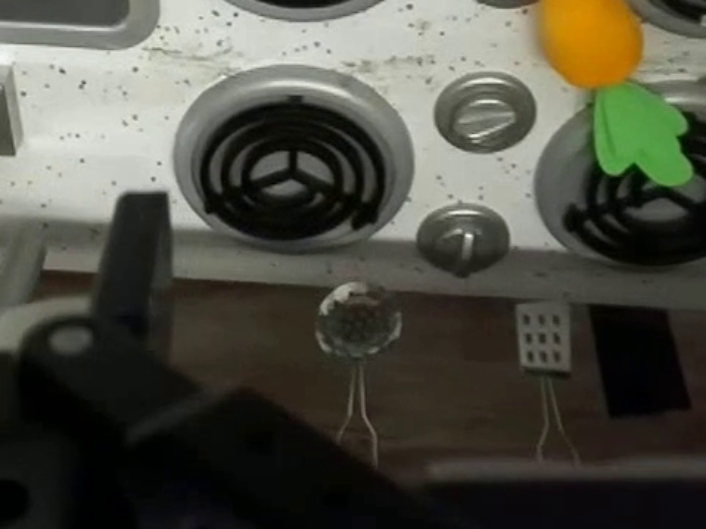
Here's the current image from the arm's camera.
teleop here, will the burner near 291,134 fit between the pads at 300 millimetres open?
yes
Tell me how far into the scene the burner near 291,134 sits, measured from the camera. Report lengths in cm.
about 57.9 centimetres
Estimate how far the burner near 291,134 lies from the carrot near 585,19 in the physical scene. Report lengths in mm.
about 169 millimetres
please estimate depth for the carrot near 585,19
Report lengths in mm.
about 491 millimetres
